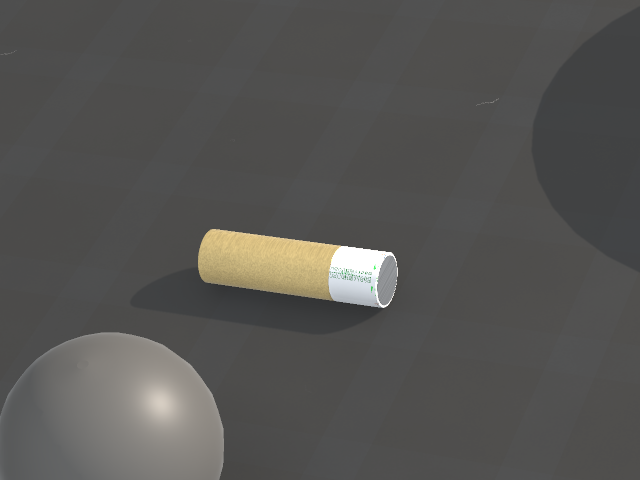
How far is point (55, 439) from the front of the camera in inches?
24.24

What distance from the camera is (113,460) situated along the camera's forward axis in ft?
2.012

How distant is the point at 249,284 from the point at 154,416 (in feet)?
0.396

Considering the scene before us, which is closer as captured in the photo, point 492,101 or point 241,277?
point 241,277

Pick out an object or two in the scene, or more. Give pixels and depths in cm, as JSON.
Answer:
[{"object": "battery", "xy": [298, 267], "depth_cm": 72.1}]

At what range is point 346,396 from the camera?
69.3 cm

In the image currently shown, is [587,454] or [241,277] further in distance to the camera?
[241,277]

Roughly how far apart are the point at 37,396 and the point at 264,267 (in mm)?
124

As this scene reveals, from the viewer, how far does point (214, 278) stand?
0.736 meters

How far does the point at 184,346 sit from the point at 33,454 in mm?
115

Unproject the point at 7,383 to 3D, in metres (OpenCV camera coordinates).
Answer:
(-0.103, 0.047, 0.726)

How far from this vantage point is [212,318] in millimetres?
733

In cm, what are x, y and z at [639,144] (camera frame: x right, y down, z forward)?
(11.1, -3.3, 76.3)

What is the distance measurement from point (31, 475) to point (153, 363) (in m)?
0.047

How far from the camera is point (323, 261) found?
2.356 ft

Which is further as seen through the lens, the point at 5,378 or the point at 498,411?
the point at 5,378

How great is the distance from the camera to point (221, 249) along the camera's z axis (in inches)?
28.84

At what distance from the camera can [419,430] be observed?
2.219ft
